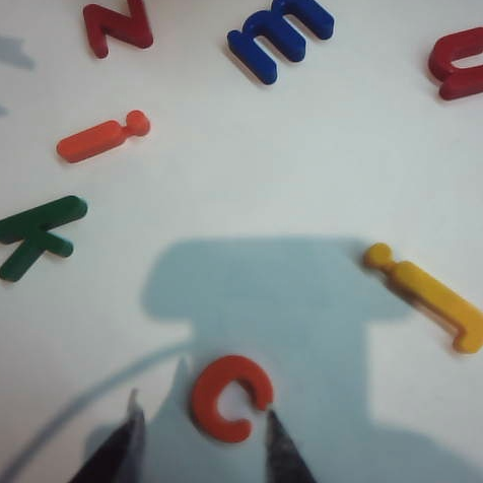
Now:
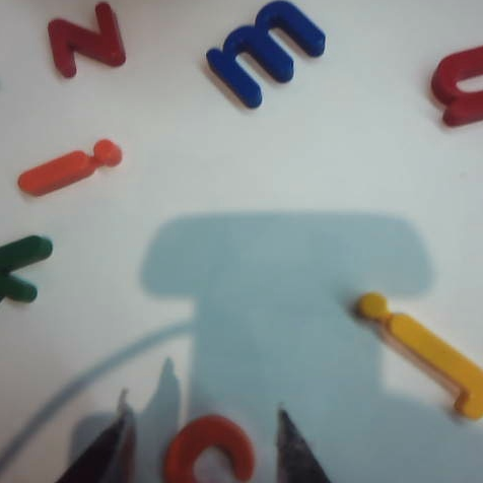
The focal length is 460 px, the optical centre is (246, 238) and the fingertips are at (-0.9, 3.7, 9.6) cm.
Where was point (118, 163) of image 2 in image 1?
[146, 134]
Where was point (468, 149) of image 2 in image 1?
[462, 120]
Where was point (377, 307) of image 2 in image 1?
[383, 258]
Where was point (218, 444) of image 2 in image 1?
[239, 379]
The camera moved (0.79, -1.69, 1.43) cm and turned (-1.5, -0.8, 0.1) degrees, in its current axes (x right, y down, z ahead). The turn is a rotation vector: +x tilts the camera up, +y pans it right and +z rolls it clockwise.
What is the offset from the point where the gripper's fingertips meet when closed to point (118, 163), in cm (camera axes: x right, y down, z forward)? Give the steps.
Same point in image 1: (146, 134)
Lens distortion: small
With the camera's turn undone = (146, 134) rotated by (1.5, 0.8, -0.1) degrees = (152, 122)
Disparity in y = 122 - 163 = -41 px
Pixels from centre = 122 - 238 = -116 px
Depth = (focal length * move down - pixels from centre * move ahead) / disparity = (460 * (-1.69) - (-116) * 1.43) / (-41) = (-777.4 - (-165.88)) / (-41) = -611.52 / (-41) = 14.9 cm
Right of the camera = (x - centre x) * depth / focal length = (118 - 246) * 14.9 / 460 = -4.1 cm
Down from the camera = (y - centre y) * depth / focal length = (163 - 238) * 14.9 / 460 = -2.4 cm
Offset = (right, down, depth) - fingertips = (-4.1, -2.4, 14.9) - (-0.9, 3.7, 9.6) = (-3.2, -6.1, 5.3) cm
If I closed now, would that point be between the fingertips? no
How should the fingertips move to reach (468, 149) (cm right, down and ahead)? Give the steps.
Same point in image 1: (462, 120)
Lens distortion: small
With the camera's turn undone = (462, 120) rotated by (1.5, 0.8, -0.1) degrees = (471, 106)
Disparity in y = 106 - 149 = -43 px
Pixels from centre = 106 - 238 = -132 px
Depth = (focal length * move down - pixels from centre * move ahead) / disparity = (460 * (-1.69) - (-132) * 1.43) / (-43) = (-777.4 - (-188.76)) / (-43) = -588.64 / (-43) = 13.7 cm
Right of the camera = (x - centre x) * depth / focal length = (468 - 246) * 13.7 / 460 = 6.6 cm
Down from the camera = (y - centre y) * depth / focal length = (149 - 238) * 13.7 / 460 = -2.7 cm
Offset = (right, down, depth) - fingertips = (6.6, -2.7, 13.7) - (-0.9, 3.7, 9.6) = (7.5, -6.4, 4.1) cm
If I closed now, would that point be between the fingertips? no
